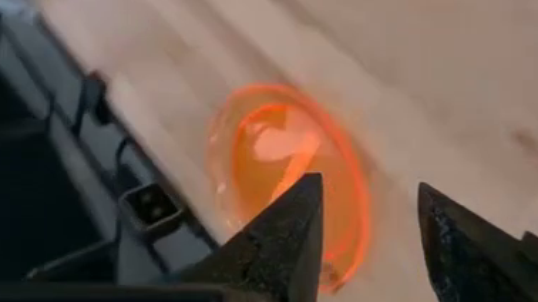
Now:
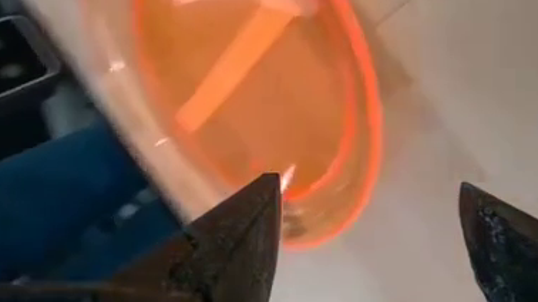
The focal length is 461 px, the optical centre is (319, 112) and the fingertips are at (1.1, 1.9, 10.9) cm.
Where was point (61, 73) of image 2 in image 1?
[185, 212]
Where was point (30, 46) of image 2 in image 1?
[167, 195]
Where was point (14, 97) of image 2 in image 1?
[160, 227]
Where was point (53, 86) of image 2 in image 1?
[179, 222]
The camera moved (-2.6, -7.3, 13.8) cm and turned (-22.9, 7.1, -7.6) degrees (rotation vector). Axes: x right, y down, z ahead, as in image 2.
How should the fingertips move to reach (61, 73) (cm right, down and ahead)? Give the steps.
In image 1: (185, 212)
Lens distortion: small
Corrected for the turn = (185, 212) rotated by (22.9, -7.1, 7.6) degrees = (119, 2)
Shift in y = 2 - 73 = -71 px
Pixels from centre = 2 - 112 = -110 px
Depth = (focal length · move down - pixels from centre · move ahead) / shift = (461 · (-7.3) - (-110) · 13.8) / (-71) = (-3365.3 - (-1518)) / (-71) = -1847.3 / (-71) = 26.0 cm
Right of the camera = (x - centre x) · depth / focal length = (61 - 319) · 26.0 / 461 = -14.6 cm
Down from the camera = (y - centre y) · depth / focal length = (73 - 112) · 26.0 / 461 = -2.2 cm
Offset = (right, down, depth) - fingertips = (-14.6, -2.2, 26.0) - (1.1, 1.9, 10.9) = (-15.7, -4.1, 15.1) cm
If I closed now, would that point be between the fingertips? no
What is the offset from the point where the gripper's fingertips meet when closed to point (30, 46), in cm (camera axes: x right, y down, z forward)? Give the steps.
In image 1: (167, 195)
Lens distortion: small
Corrected for the turn = (167, 195) rotated by (22.9, -7.1, 7.6) degrees = (99, -19)
Shift in x = 99 - 30 = 69 px
Pixels from centre = 99 - 319 = -220 px
Depth = (focal length · move right - pixels from centre · move ahead) / shift = (461 · (-2.6) - (-220) · 13.8) / 69 = (-1198.6 - (-3036)) / 69 = 1837.4 / 69 = 26.6 cm
Right of the camera ≈ -16.8 cm
Down from the camera ≈ -3.9 cm
Offset = (right, down, depth) - fingertips = (-16.8, -3.9, 26.6) - (1.1, 1.9, 10.9) = (-17.9, -5.8, 15.7) cm
If I closed now, would that point be between the fingertips? no
